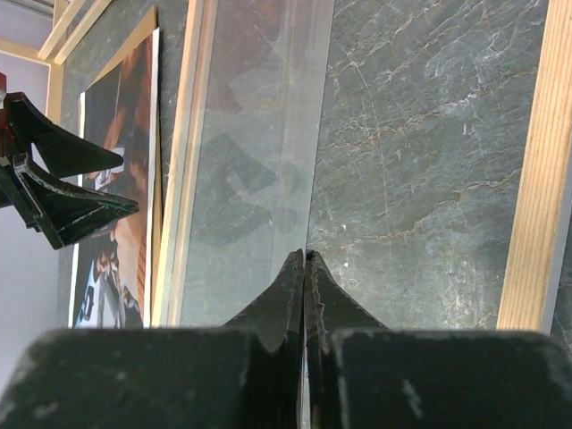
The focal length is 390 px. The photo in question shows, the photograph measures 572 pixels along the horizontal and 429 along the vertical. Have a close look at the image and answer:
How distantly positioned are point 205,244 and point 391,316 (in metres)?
0.206

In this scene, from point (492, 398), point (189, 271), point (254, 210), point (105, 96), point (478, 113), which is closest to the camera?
point (492, 398)

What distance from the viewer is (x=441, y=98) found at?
0.203m

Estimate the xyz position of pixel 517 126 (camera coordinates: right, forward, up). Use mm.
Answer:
(109, 174, 41)

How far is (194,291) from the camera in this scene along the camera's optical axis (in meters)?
0.380

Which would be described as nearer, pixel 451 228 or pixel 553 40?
pixel 553 40

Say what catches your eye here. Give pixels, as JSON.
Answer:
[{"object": "clear pane", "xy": [254, 161]}]

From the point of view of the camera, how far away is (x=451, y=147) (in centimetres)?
19.8

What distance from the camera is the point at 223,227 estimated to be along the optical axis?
1.148 ft

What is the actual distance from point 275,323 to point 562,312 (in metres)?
0.145

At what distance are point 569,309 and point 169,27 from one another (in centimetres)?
47.1

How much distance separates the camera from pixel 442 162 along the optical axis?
20.1 centimetres

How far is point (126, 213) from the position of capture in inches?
16.33

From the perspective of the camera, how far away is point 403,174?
0.218m

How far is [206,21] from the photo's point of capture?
0.389 metres

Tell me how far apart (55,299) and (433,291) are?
84.9 cm

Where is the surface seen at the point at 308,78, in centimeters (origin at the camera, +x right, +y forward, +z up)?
(1.7, 28.0, 9.9)

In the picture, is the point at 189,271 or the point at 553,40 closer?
the point at 553,40
